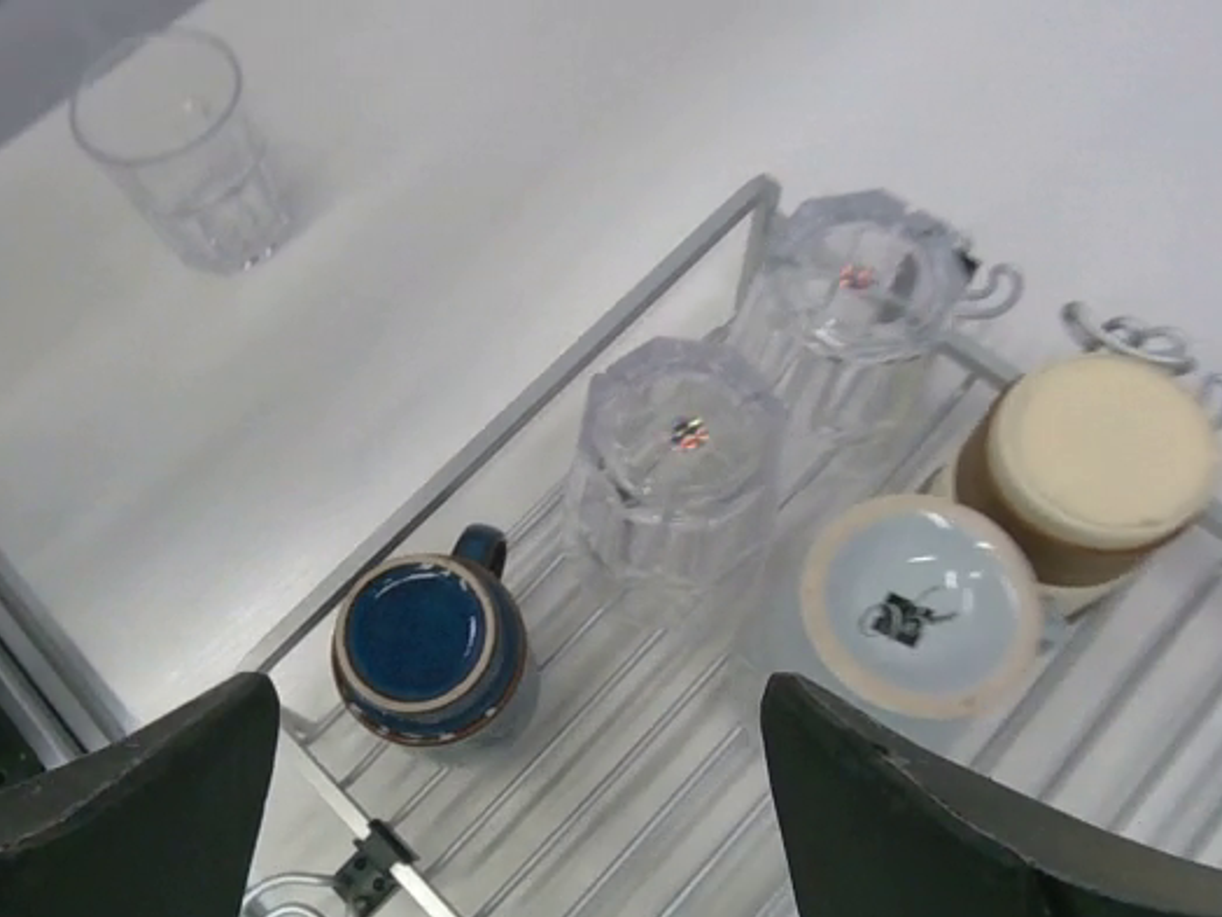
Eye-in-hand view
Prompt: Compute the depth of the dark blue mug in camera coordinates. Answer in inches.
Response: 10.9

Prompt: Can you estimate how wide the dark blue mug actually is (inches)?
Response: 2.4

